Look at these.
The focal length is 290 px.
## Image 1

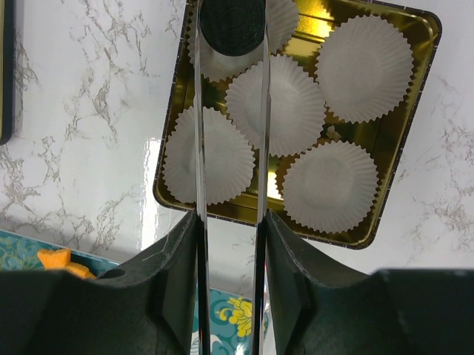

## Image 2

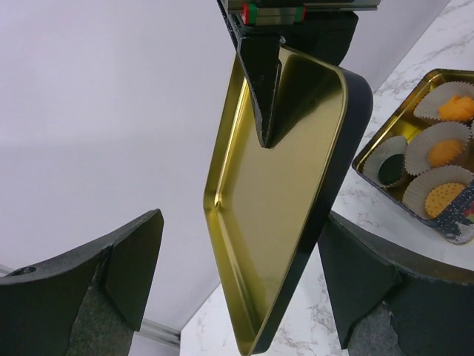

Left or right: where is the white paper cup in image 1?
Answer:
Right.
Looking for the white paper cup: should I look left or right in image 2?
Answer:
Right.
